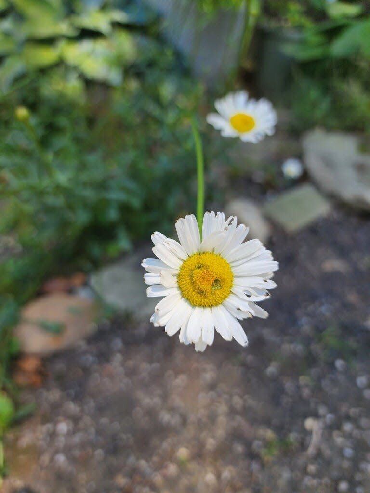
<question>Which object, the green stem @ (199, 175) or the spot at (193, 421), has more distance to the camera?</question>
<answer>The spot at (193, 421) is the more distant one.</answer>
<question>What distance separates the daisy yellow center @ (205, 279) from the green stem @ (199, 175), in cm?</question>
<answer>4.3 centimeters</answer>
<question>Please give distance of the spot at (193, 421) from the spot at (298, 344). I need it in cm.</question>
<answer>They're about 7.4 centimeters apart.</answer>
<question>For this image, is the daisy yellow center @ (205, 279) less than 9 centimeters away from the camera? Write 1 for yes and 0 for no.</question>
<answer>0</answer>
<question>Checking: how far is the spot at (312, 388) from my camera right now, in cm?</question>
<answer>32.2 centimeters, roughly.</answer>
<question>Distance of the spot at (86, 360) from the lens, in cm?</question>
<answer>I'd say 34.4 centimeters.</answer>
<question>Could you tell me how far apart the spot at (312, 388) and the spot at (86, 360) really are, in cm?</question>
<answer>About 12.6 centimeters.</answer>
